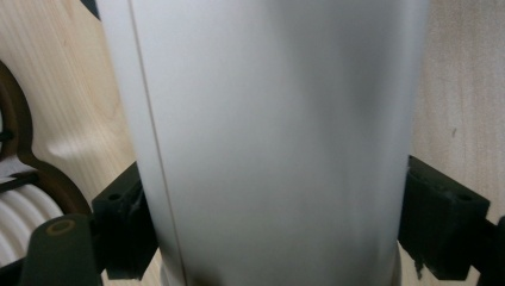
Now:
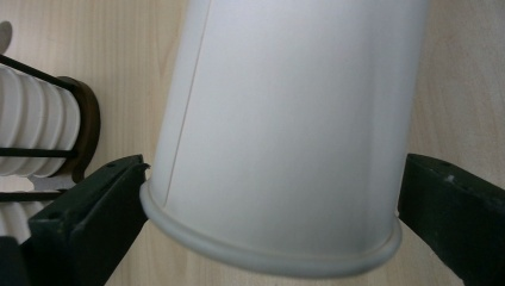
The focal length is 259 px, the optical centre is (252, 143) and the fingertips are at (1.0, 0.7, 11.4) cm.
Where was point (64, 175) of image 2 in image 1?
[10, 158]
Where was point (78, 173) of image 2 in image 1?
[23, 154]
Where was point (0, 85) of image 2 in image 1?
out of view
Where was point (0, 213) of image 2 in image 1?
out of view
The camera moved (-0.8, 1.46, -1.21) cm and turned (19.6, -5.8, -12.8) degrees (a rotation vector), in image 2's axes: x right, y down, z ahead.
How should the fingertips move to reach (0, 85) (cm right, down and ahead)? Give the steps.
Same point in image 1: out of view, so can't triangulate
Estimated depth: about 18.1 cm
Right of the camera = (x - centre x) * depth / focal length = (0 - 252) * 18.1 / 259 = -17.6 cm
Down from the camera = (y - centre y) * depth / focal length = (85 - 143) * 18.1 / 259 = -4.1 cm
Offset = (right, down, depth) - fingertips = (-17.6, -4.1, 18.1) - (1.0, 0.7, 11.4) = (-18.6, -4.8, 6.7) cm
Is that point where the fingertips would close? no
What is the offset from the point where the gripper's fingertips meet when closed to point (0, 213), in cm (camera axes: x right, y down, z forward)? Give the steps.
Same point in image 1: out of view, so can't triangulate
Estimated depth: about 16.6 cm
Right of the camera: about -16.3 cm
Down from the camera: about 4.6 cm
Offset = (right, down, depth) - fingertips = (-16.3, 4.6, 16.6) - (1.0, 0.7, 11.4) = (-17.3, 3.9, 5.2) cm
Is that point where the fingertips would close? no
